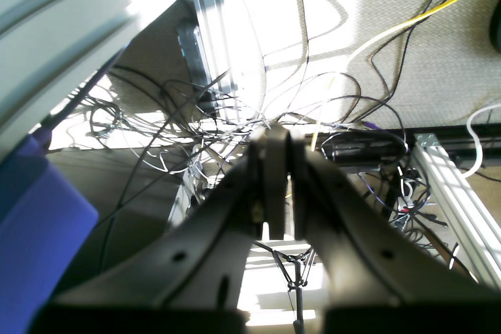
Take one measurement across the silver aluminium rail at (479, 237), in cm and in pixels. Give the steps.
Physical size ~ 8.8 cm
Edge pixels: (463, 249), (498, 226)
Apparent size = sqrt((498 - 463)**2 + (249 - 226)**2) = 42 px
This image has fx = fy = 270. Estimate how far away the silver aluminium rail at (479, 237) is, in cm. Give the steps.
Distance = focal length * physical size / apparent size = 270 * 8.8 / 42 = 56.6 cm
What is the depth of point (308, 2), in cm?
52.5
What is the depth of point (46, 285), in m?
0.115
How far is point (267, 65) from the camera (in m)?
0.614
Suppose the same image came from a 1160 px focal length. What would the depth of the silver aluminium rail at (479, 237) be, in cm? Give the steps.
Distance = focal length * physical size / apparent size = 1160 * 8.8 / 42 = 243.0 cm
